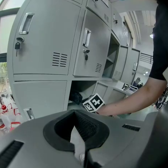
I want to know how far the spot at pixel (35, 85) is from the camera.
Somewhere near 18.2 cm.

I want to know how far the spot at pixel (105, 57) is from the camera.
Somewhere near 42.6 cm.

I want to know how far the spot at pixel (52, 59) is from the camera.
Somewhere near 20.2 cm.

I want to know how far the spot at pixel (84, 35) is from the camera.
Somewhere near 23.4 cm.

